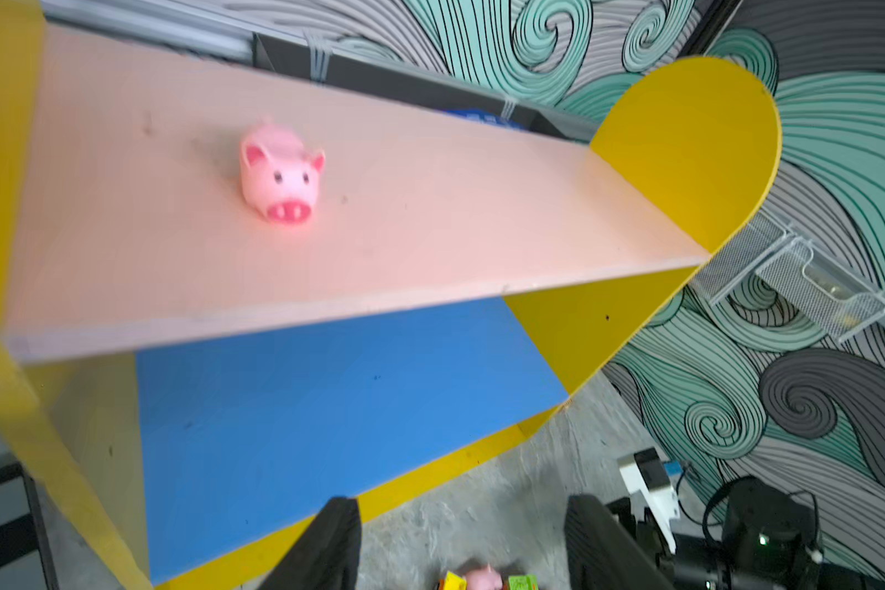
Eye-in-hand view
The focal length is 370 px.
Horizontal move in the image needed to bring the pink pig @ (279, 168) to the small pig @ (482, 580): right.
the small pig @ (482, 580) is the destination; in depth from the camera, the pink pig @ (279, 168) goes farther
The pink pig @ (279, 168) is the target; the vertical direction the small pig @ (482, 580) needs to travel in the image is up.
